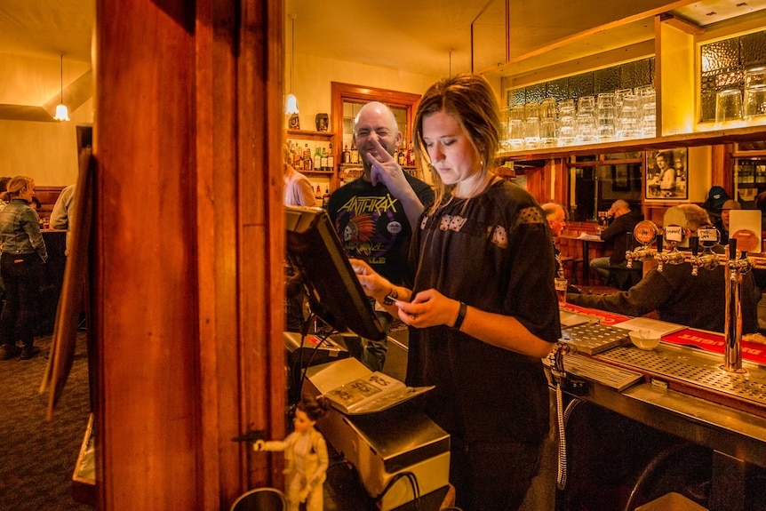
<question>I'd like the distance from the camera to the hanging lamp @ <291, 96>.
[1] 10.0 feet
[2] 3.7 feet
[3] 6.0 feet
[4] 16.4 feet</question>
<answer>4</answer>
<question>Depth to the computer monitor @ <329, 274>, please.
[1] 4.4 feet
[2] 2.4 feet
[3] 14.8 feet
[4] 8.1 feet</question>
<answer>1</answer>
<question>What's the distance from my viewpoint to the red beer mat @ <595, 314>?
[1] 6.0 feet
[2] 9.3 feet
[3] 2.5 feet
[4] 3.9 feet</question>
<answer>2</answer>
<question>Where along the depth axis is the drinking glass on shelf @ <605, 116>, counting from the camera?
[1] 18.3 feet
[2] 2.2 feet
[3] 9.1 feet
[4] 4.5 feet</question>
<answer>3</answer>
